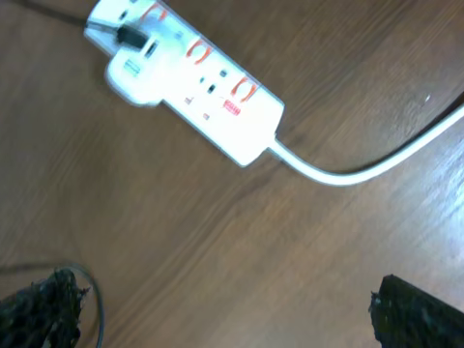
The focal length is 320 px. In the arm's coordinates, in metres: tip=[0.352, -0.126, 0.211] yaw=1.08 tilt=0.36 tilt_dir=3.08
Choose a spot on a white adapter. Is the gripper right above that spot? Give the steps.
White adapter: at (169, 68)
Where the gripper would land: (265, 186)
Offset right in the image ≈ -0.082 m
Offset up in the image ≈ 0.107 m
Image right, in the arm's axes = (cos(yaw), sin(yaw)) = (cos(1.08), sin(1.08)) = (0.471, 0.882)
Image up, in the arm's axes = (-sin(yaw), cos(yaw)) = (-0.882, 0.471)
Move = offset right × image right + offset up × image up = -0.082 × (0.471, 0.882) + 0.107 × (-0.882, 0.471) = (-0.133, -0.022) m
New position = tip + move = (0.352, -0.126) + (-0.133, -0.022) = (0.219, -0.148) m
Distance to move = √((-0.133)² + (-0.022)²) = 0.135 m
Lined up (within 0.02 m)? 0.135 ≥ 0.02, so no
